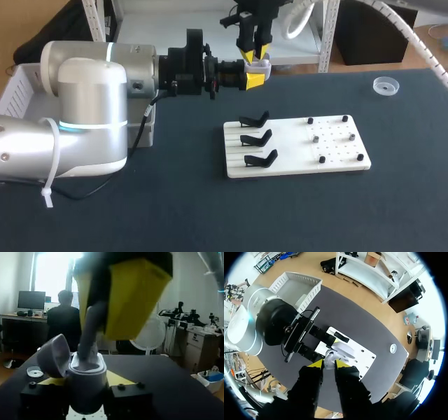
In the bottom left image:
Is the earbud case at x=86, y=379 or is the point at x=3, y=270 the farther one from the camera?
The point at x=3, y=270.

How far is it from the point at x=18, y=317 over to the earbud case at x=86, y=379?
Roughly 7.5 feet.

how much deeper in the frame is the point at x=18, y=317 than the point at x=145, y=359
Roughly 3.8 feet.

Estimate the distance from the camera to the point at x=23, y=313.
Roughly 6.5 feet.

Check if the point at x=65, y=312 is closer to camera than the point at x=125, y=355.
No.

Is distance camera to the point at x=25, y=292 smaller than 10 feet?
Yes.

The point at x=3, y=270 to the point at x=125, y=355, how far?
Roughly 8.0 feet.

